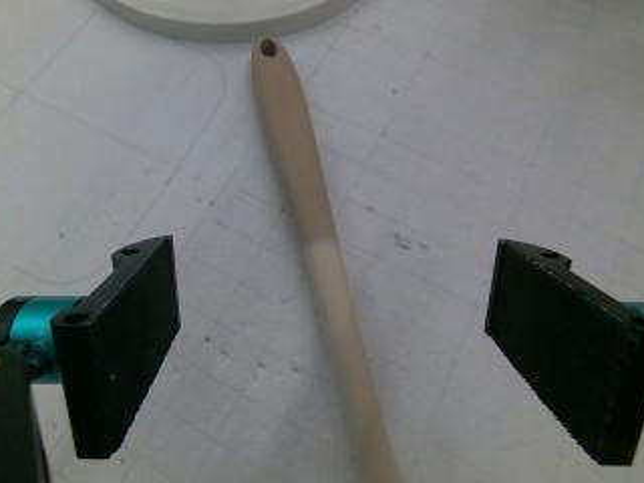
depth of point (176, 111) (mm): 218
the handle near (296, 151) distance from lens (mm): 195
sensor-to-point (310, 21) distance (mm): 239
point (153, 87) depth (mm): 223
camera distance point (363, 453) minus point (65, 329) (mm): 101
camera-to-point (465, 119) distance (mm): 225
